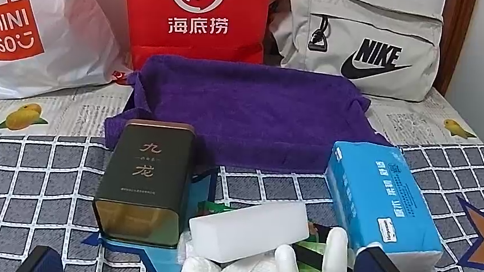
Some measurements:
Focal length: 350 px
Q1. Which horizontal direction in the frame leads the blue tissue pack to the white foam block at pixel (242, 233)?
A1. Left.

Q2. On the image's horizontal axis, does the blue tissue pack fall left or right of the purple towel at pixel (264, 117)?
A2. Right.

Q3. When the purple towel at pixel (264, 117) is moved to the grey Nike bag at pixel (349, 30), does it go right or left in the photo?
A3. Right.

